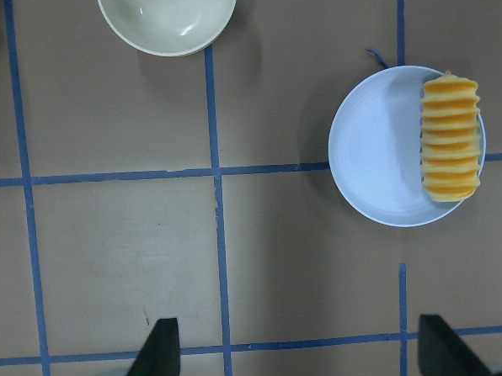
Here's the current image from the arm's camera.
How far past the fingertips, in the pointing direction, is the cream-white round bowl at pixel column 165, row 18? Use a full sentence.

Along the gripper's pointing direction, the cream-white round bowl at pixel column 165, row 18 lies ahead of the fingertips by 34.5 centimeters.

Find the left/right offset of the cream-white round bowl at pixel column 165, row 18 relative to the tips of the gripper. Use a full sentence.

The left/right displacement of the cream-white round bowl at pixel column 165, row 18 relative to the tool tip is 13.8 centimeters to the left.

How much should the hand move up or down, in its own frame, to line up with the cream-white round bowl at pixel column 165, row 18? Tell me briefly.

You'd move 22.4 centimeters up.

